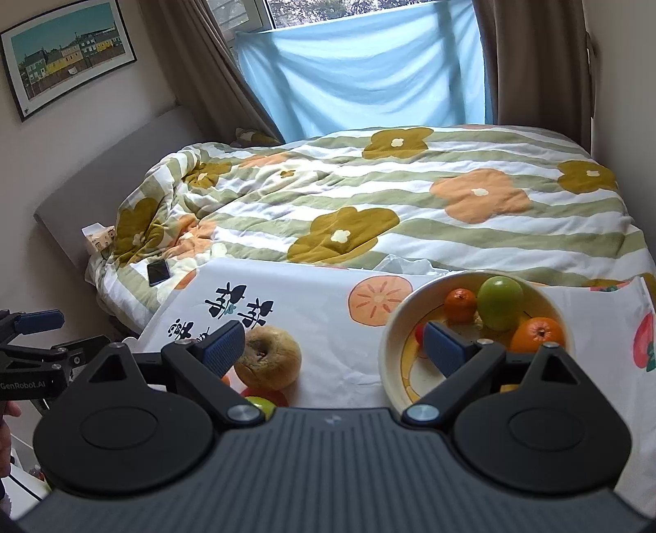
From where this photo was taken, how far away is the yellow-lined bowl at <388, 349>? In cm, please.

28.7 centimeters

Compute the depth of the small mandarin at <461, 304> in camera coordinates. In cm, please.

29.9 centimeters

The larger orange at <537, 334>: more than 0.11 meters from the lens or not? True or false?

true

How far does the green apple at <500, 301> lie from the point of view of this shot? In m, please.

0.269 meters

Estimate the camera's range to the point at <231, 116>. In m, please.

1.685 meters

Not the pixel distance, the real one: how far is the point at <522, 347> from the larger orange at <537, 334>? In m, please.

0.019 meters

